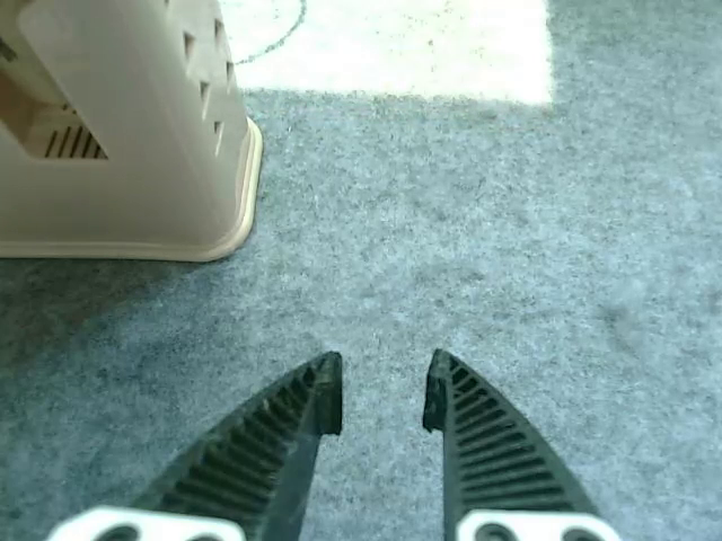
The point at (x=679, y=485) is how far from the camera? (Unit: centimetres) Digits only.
16.3

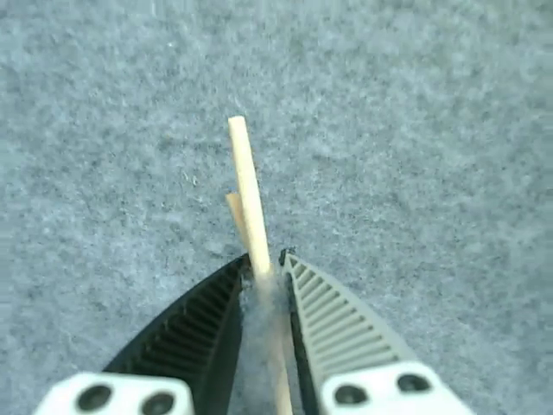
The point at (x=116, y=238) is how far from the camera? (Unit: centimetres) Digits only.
14.7

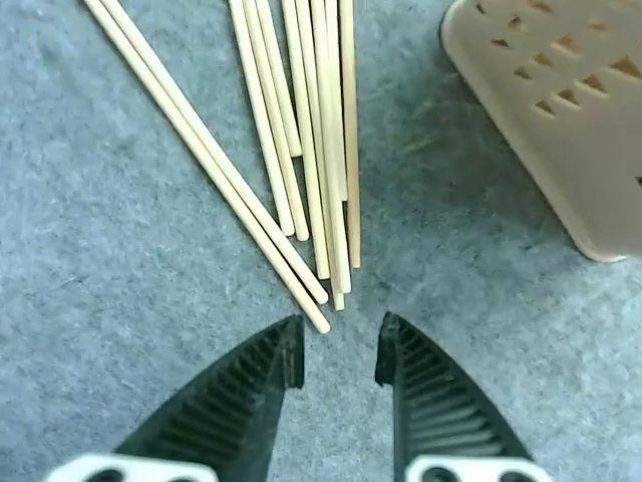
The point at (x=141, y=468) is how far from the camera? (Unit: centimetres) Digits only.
7.2

